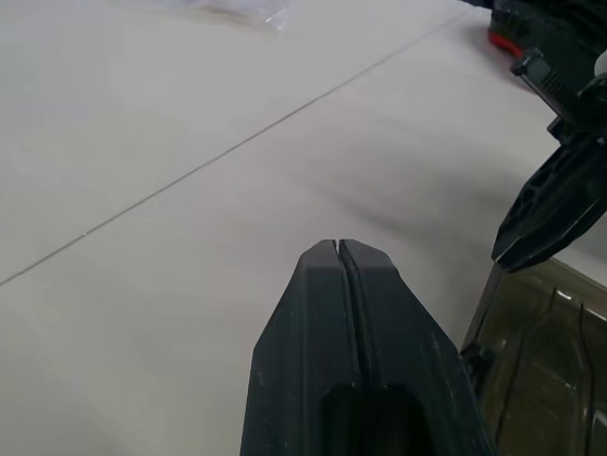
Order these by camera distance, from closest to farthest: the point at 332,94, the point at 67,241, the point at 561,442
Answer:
the point at 561,442 → the point at 67,241 → the point at 332,94

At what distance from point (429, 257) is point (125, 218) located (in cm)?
17.1

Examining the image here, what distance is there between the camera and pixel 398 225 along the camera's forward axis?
0.846ft

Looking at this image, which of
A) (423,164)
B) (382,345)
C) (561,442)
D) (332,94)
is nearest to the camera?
(382,345)

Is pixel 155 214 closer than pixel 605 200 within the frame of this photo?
No

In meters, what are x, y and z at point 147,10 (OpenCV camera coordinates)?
(-0.171, -0.239, 0.461)

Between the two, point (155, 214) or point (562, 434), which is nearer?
point (562, 434)

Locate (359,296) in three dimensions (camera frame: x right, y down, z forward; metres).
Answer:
(0.009, 0.011, 0.070)

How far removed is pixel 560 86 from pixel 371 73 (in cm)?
23.7

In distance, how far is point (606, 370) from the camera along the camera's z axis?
0.202m

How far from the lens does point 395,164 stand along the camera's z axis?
30.5 centimetres

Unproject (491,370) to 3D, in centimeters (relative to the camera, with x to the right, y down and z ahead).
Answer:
(8.3, 6.3, 19.2)

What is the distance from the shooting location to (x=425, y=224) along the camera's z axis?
261mm

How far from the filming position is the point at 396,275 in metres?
0.076

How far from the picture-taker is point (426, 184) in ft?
0.960

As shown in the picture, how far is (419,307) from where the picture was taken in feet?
0.228

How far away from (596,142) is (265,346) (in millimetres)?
195

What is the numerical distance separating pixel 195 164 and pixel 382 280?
228 millimetres

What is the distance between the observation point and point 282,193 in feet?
0.882

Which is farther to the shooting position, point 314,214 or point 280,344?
point 314,214

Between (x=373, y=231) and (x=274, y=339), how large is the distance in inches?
7.53

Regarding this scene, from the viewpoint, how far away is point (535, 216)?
204 millimetres

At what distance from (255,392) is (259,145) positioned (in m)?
0.258
